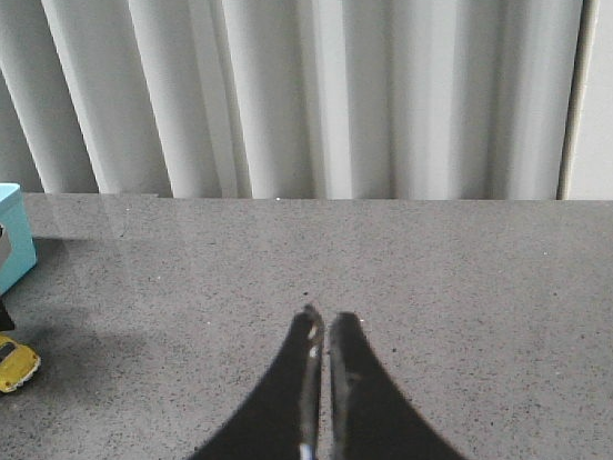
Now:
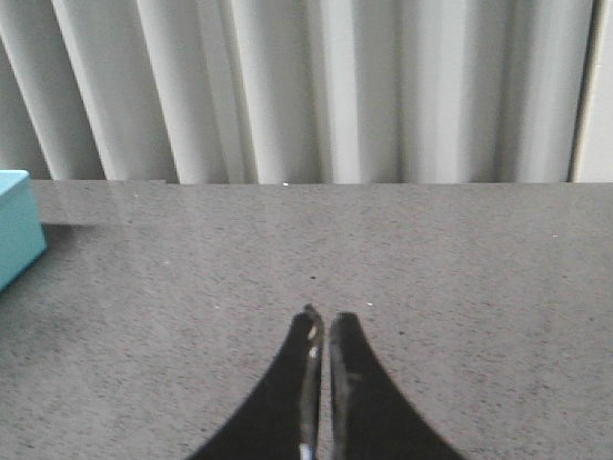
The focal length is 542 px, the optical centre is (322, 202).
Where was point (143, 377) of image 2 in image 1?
[135, 394]
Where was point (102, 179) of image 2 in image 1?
[95, 192]
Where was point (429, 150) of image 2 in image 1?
[421, 167]
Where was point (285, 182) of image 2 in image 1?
[278, 197]
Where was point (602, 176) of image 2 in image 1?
[591, 193]
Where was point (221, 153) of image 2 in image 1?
[214, 168]
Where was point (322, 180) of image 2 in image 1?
[314, 196]
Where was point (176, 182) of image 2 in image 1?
[168, 196]
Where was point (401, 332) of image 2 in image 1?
[393, 349]
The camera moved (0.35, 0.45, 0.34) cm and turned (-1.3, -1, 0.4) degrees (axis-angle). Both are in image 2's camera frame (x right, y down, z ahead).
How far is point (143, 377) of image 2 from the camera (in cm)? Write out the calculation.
Same point in image 1: (135, 394)
Lens distortion: small
Corrected for the turn = (135, 394) rotated by (1.3, 1, -0.4) degrees = (148, 380)
Disparity in x = 148 − 143 = 5 px, too small to triangulate
Estimated depth ≈ 47.9 cm
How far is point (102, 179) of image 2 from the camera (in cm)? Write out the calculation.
Same point in image 1: (95, 192)
Lens distortion: small
Corrected for the turn = (95, 192) rotated by (1.3, 1, -0.4) degrees = (106, 181)
Disparity in x = 106 − 102 = 4 px, too small to triangulate
Estimated depth ≈ 84.9 cm
